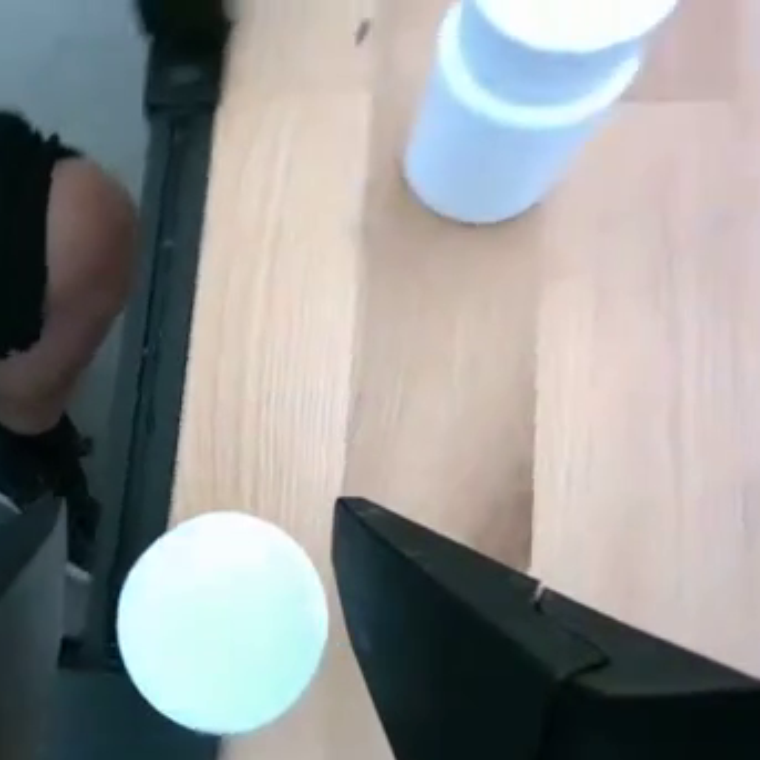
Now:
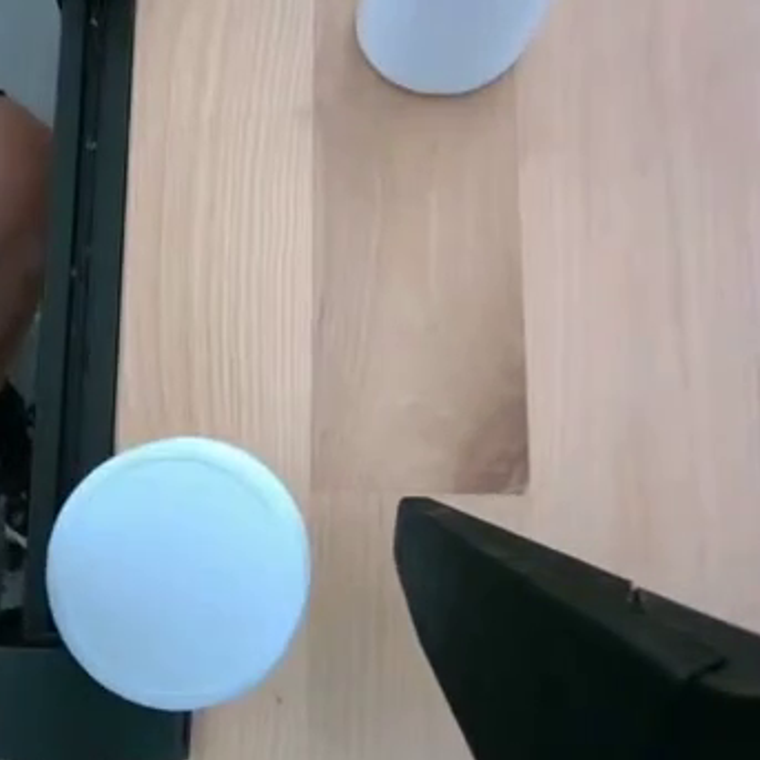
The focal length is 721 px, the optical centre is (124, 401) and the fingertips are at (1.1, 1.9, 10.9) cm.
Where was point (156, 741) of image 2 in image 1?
out of view
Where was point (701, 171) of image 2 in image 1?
[704, 308]
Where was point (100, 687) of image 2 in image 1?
[153, 710]
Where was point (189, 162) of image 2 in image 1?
[251, 265]
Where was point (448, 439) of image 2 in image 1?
[462, 525]
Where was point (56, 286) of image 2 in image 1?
[129, 360]
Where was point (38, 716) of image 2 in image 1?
[96, 732]
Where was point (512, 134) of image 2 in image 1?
[536, 263]
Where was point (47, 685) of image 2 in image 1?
[106, 705]
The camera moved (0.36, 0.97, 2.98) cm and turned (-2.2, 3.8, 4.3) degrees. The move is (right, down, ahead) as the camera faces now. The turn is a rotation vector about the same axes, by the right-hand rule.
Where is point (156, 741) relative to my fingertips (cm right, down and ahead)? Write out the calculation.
Match in image 1: out of view, so can't triangulate
Depth ≈ 14.9 cm
Right of the camera = (x - centre x) × depth / focal length = (156 - 124) × 14.9 / 721 = 0.7 cm
Down from the camera = (y - centre y) × depth / focal length = (741 - 401) × 14.9 / 721 = 7.0 cm
Offset = (right, down, depth) - fingertips = (0.7, 7.0, 14.9) - (1.1, 1.9, 10.9) = (-0.4, 5.1, 4.0) cm
Between the fingers? no
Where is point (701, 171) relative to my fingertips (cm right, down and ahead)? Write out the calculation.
Match in image 1: (704, 308)
Lens distortion: small
Without the rotation = (704, 308) rotated by (2.2, -3.8, -4.3) degrees = (624, 245)
Parallax in x = 624 - 701 = -77 px
Pixels from centre = 624 - 124 = 500 px
Depth = (focal length × move right - pixels from centre × move ahead) / parallax = (721 × 0.36 - 500 × 2.98) / (-77) = (259.56 - 1490) / (-77) = -1230.44 / (-77) = 16.0 cm
Right of the camera ≈ 13.0 cm
Down from the camera ≈ -5.2 cm
Offset = (right, down, depth) - fingertips = (13.0, -5.2, 16.0) - (1.1, 1.9, 10.9) = (11.9, -7.1, 5.1) cm
Between the fingers? no
